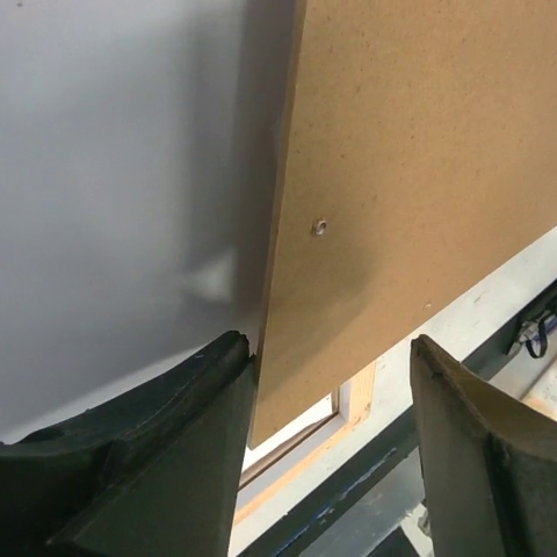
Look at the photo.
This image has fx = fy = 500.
With 4.5 inches more along my pointing direction, would I still be short of the brown backing board seen at (467, 107)? Yes or no?
No
How far to the side of the end effector does the brown backing board seen at (467, 107) lie? Use a full sentence.
For the fingers to line up with the brown backing board seen at (467, 107), the hand should shift 1.6 inches right.
